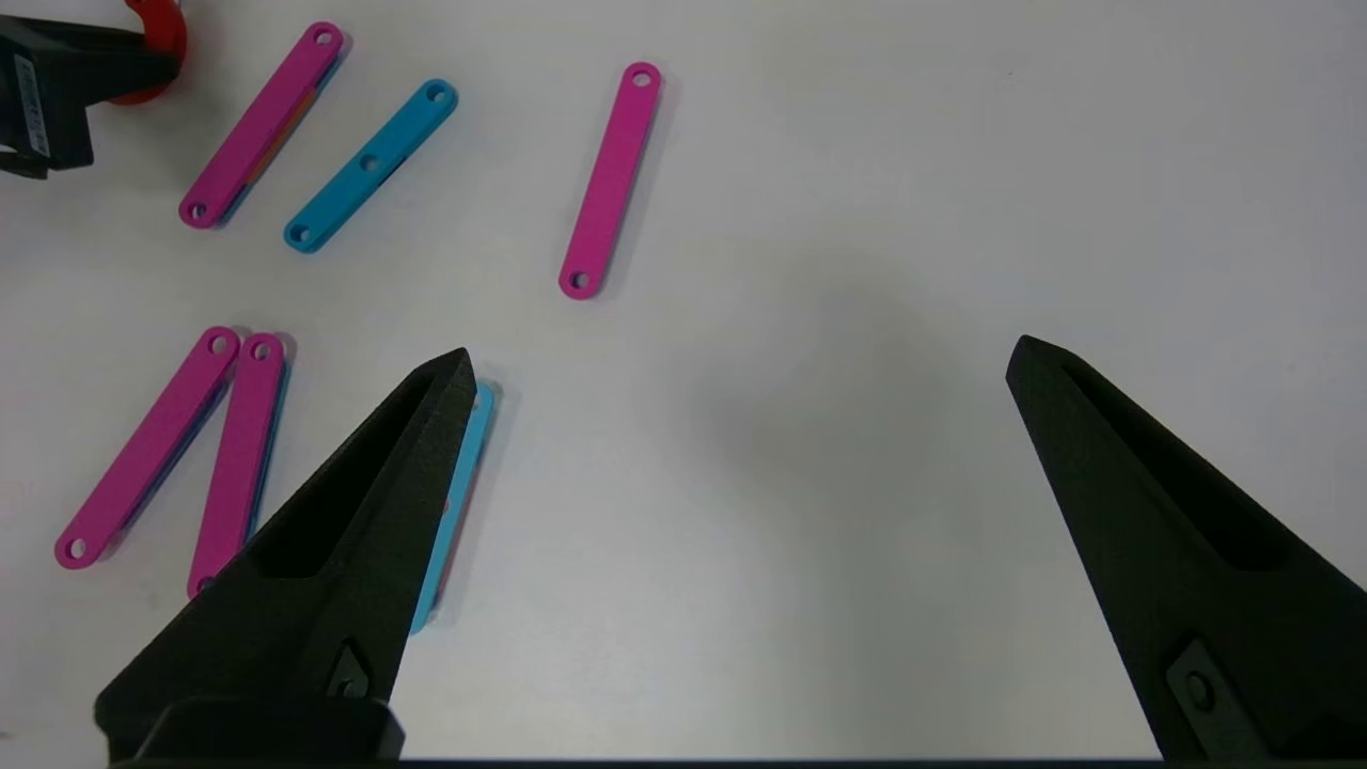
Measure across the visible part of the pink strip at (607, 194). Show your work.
Actual size ≈ 13.0 cm
Endpoints: (574, 298), (649, 65)
Apparent size = sqrt((649 - 574)^2 + (298 - 65)^2) = 245 px
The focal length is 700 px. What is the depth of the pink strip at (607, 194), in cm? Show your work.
Distance = focal length * actual size / apparent size = 700 * 13.0 / 245 = 37.1 cm
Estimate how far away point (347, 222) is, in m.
0.360
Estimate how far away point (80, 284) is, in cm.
35.8
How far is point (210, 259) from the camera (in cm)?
35.9
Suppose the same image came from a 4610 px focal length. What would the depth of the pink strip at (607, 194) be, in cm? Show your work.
Distance = focal length * actual size / apparent size = 4610 * 13.0 / 245 = 244.6 cm
